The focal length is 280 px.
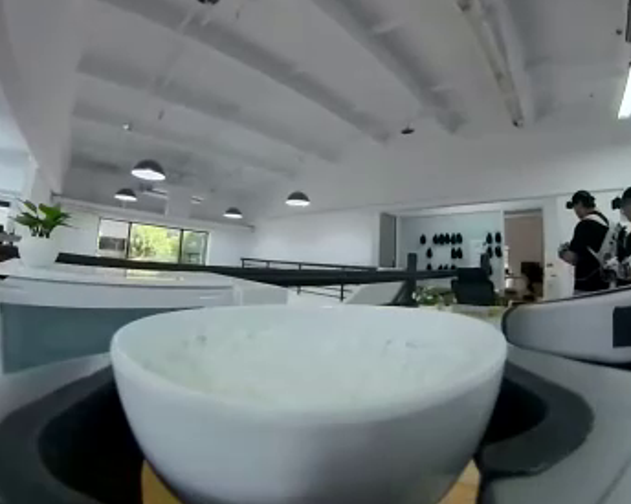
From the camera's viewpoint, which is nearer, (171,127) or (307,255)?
(171,127)

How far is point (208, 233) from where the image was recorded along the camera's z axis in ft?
19.175

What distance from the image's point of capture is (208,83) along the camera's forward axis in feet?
11.379

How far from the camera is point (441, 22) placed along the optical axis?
2.259 meters

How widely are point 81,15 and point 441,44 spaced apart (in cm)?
424.7

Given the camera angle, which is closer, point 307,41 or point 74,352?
point 74,352

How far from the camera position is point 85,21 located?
195.2 cm

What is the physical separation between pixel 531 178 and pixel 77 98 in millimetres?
7402

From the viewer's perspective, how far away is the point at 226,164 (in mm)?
5492

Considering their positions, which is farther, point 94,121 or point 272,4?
point 94,121

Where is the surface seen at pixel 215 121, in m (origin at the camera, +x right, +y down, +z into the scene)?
(-1.746, -2.253, 4.312)

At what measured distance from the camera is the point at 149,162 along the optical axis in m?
3.452

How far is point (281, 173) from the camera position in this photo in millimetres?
6042

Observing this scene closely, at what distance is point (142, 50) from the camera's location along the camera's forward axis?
262.0cm

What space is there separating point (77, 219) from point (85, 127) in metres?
1.817

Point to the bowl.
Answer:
(309, 418)

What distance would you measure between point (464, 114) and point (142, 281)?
17.109 ft

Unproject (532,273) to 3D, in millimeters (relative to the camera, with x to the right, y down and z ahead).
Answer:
(4235, 526, 4694)
